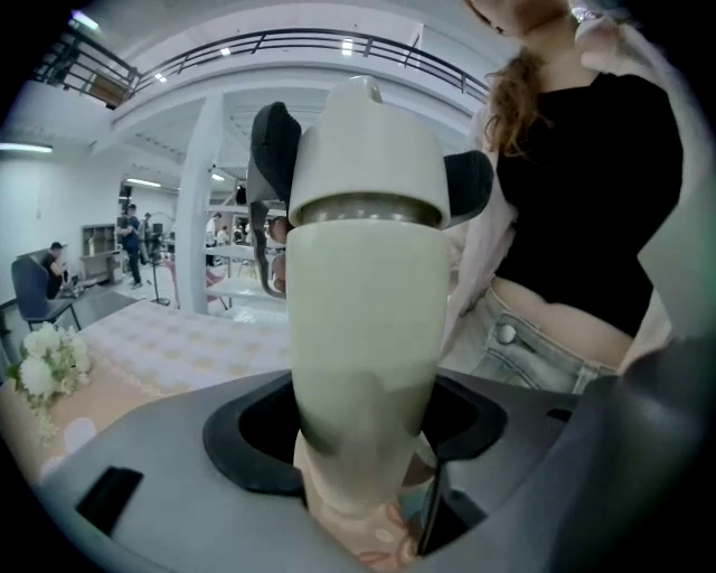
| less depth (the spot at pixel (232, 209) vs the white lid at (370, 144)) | the white lid at (370, 144) |
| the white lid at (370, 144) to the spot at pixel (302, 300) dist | 5.6 cm |
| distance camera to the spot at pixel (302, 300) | 5.5 cm |
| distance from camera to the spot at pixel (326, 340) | 5.1 cm |
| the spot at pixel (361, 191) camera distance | 4.9 cm |
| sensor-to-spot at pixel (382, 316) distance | 6.0 cm |
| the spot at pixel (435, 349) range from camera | 6.4 cm |
